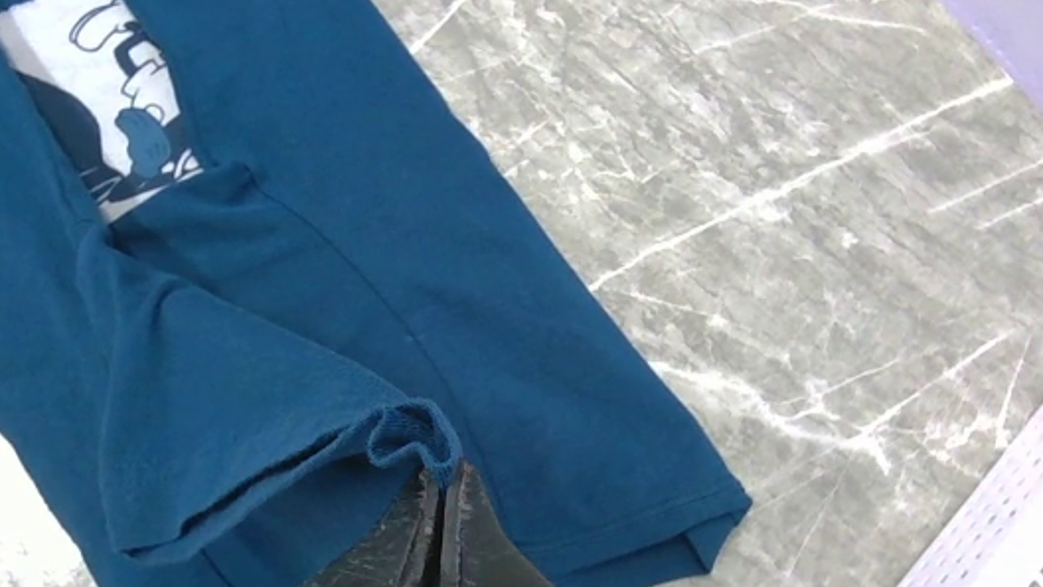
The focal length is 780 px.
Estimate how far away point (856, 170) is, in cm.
37.1
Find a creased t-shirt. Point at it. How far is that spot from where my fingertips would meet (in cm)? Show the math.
Where the fingertips would meet: at (445, 486), depth: about 14.9 cm
Creased t-shirt: at (214, 253), depth: about 31.9 cm
Forward = object depth - fingertip depth = 31.9 - 14.9 = 17.0 cm
Right of the fingertips: about -10.1 cm
Down from the fingertips: about -7.4 cm
Total distance = sqrt(forward^2 + right^2 + down^2) = sqrt(17.0^2 + (-10.1)^2 + (-7.4)^2) = 21.1 cm
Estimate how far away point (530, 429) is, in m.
0.324
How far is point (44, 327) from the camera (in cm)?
30.3
